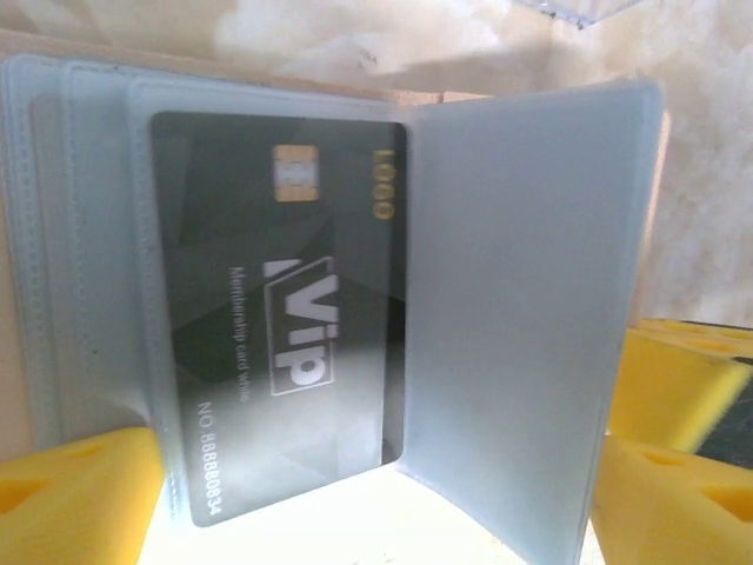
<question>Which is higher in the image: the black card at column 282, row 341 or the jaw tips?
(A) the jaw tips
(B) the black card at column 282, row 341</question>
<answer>B</answer>
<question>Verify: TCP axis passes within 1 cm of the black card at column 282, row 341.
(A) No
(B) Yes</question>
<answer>A</answer>
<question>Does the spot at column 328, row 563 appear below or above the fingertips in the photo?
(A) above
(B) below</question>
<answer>B</answer>
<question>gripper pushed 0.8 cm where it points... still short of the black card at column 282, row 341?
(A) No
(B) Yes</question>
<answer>B</answer>
